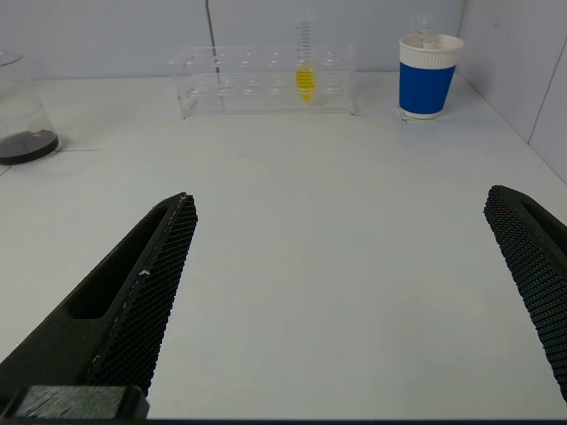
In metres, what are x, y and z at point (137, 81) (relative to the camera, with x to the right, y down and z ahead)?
(-0.243, -0.219, 0.663)

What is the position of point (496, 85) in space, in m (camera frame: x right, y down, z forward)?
(0.291, -0.174, 0.506)

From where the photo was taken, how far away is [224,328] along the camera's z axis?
0.258 m

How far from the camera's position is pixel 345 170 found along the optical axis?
40.6 centimetres

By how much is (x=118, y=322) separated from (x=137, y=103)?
22.38 inches

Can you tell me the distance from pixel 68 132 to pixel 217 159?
22.2 cm

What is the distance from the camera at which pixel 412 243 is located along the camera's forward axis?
1.021ft

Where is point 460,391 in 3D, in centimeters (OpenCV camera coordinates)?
(10.2, 10.2, 21.1)

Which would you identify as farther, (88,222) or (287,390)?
(88,222)

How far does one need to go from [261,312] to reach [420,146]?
0.283 meters

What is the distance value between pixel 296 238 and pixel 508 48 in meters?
0.387

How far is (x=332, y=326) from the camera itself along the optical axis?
25.3 centimetres

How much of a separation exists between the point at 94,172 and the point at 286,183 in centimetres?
21.2

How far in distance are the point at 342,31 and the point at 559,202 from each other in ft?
1.423

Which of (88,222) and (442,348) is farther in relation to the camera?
(88,222)

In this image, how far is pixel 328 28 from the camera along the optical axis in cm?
62.1

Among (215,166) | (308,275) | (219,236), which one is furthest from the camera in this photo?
(215,166)

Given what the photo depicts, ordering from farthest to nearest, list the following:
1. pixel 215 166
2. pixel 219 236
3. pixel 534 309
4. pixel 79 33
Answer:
pixel 79 33
pixel 215 166
pixel 219 236
pixel 534 309

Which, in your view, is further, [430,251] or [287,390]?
[430,251]

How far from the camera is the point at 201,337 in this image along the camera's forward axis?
25.4 cm

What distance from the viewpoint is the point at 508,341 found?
9.15 inches

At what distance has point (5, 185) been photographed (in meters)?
0.421

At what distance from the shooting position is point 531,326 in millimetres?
240
